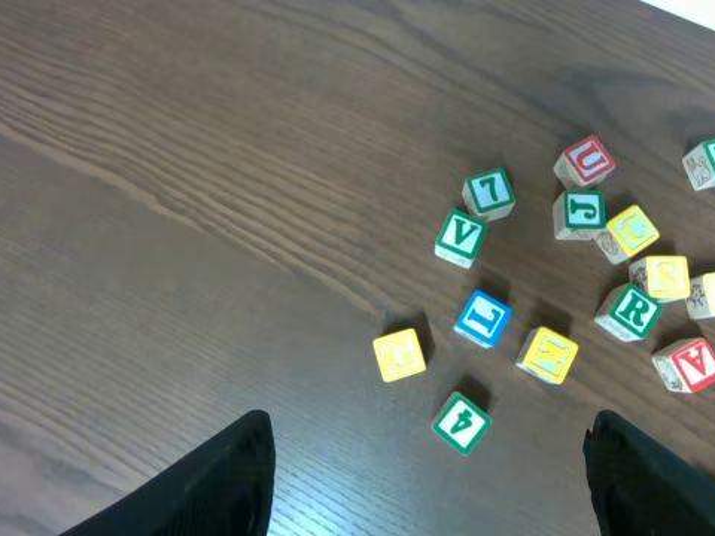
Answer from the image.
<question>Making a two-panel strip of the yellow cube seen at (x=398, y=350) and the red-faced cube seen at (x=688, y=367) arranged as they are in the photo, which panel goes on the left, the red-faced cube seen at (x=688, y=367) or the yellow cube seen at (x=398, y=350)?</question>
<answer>the yellow cube</answer>
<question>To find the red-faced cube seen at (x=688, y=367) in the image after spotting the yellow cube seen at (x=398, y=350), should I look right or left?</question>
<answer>right</answer>
